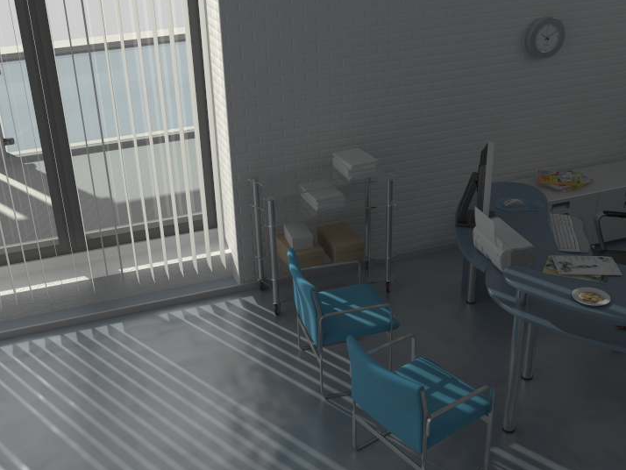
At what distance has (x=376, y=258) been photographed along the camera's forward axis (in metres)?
5.18

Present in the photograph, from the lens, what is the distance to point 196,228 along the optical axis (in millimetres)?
5708

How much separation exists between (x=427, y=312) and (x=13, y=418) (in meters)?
2.61

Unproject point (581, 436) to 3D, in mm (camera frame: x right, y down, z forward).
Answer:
(1354, 1017, 4030)

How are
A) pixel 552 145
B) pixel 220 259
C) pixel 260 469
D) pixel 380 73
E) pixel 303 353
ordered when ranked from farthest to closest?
pixel 552 145 → pixel 220 259 → pixel 380 73 → pixel 303 353 → pixel 260 469

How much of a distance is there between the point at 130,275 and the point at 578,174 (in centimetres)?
329

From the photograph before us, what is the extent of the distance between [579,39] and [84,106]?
347 cm

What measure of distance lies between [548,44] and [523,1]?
36 cm

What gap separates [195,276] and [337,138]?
140cm

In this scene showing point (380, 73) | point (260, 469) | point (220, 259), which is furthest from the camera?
point (220, 259)

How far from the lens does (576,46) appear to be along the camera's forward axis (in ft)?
18.4

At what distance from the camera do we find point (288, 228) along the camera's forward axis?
201 inches

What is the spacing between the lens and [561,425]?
162 inches

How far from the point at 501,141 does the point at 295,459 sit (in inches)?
115

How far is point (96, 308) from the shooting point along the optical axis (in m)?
5.24

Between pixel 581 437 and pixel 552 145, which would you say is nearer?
pixel 581 437

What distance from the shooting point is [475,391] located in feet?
11.4

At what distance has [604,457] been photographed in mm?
3892

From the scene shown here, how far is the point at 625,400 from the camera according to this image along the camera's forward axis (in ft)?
14.0

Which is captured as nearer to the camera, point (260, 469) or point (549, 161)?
point (260, 469)

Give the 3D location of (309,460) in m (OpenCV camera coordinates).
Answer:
(-0.02, 1.12, 3.89)

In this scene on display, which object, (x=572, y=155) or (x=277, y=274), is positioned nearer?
(x=277, y=274)

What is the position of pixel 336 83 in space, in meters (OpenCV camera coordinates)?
(0.15, -0.98, 5.06)
